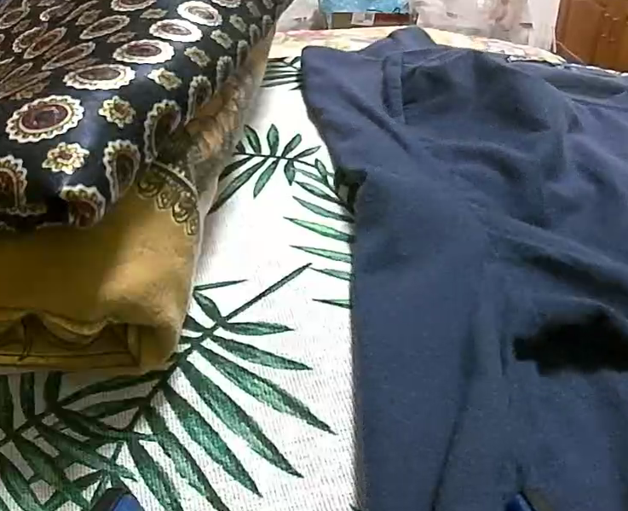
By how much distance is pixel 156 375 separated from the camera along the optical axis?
138mm

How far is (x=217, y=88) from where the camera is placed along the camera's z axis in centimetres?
14.4

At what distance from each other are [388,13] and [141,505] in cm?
188.2

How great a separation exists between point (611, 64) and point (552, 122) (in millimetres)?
1929

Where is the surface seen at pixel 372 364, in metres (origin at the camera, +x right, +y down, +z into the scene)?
(0.015, 0.028, 0.134)

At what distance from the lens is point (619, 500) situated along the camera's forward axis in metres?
0.102

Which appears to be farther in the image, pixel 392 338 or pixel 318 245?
pixel 318 245

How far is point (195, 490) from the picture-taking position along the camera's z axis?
0.111 metres

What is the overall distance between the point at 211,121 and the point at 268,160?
0.080 metres

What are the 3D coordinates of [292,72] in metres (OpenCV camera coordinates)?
(-0.013, -0.114, 0.313)

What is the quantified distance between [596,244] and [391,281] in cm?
8.2

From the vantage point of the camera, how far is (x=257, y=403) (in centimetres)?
13.2

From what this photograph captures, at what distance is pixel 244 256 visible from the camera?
17.9 centimetres

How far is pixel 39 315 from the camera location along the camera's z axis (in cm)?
10.6

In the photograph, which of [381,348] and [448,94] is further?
[448,94]

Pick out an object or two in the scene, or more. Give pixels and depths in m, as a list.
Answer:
- blue shirt [591,320]: 0.136 m
- bed [242,405]: 0.131 m

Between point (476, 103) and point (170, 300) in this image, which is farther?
point (476, 103)

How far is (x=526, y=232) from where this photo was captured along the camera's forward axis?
0.558 ft
